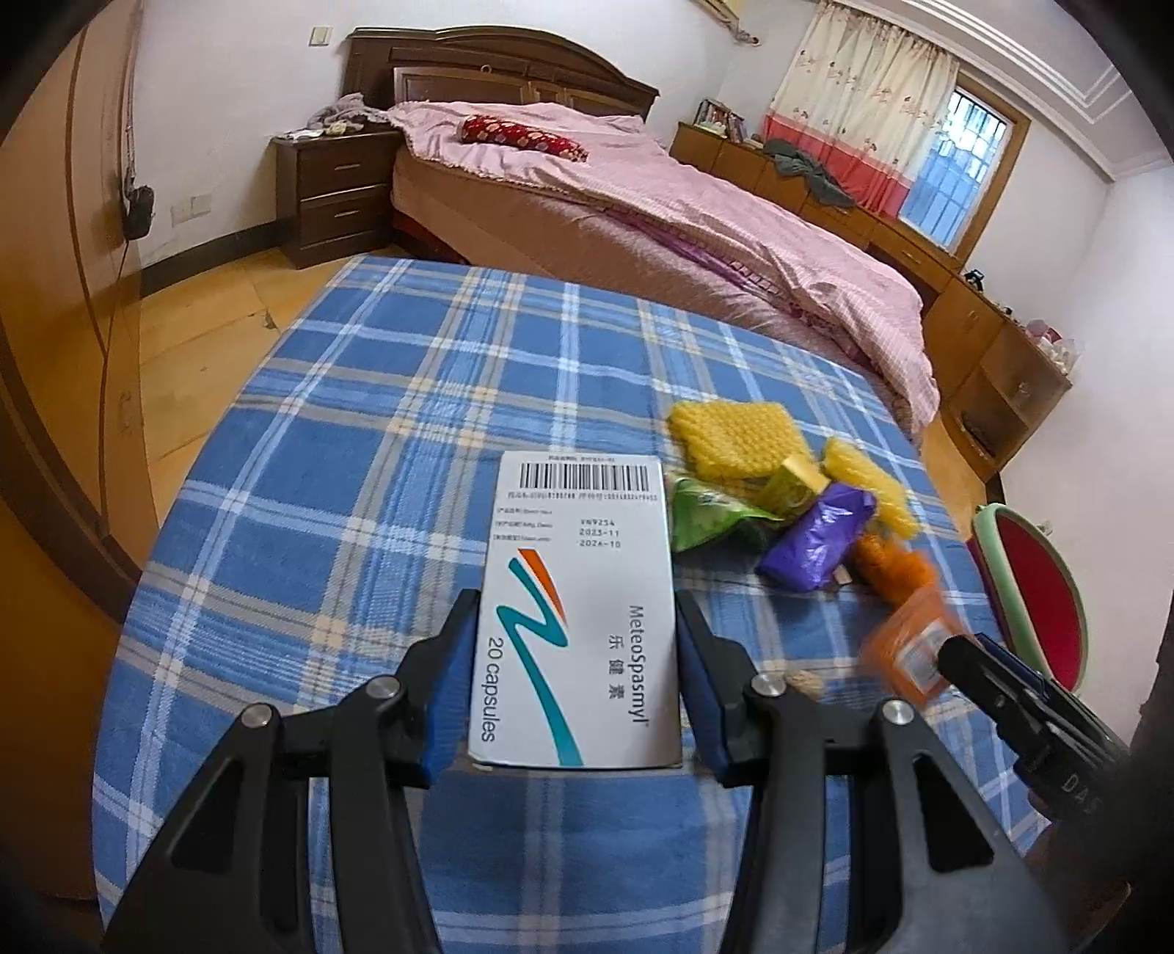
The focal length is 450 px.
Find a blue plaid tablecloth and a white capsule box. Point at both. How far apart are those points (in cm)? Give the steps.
Blue plaid tablecloth: at (382, 470), depth ≈ 19.9 cm
White capsule box: at (580, 617), depth ≈ 10.5 cm
Difference in the image plane ≈ 10.1 cm
Depth difference = 19.9 − 10.5 = 9.4 cm
Total distance = √(difference in the image plane² + depth difference²) = √(10.1² + 9.4²) = 13.8 cm
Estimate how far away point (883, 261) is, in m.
2.244
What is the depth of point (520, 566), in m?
0.112
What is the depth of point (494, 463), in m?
0.220
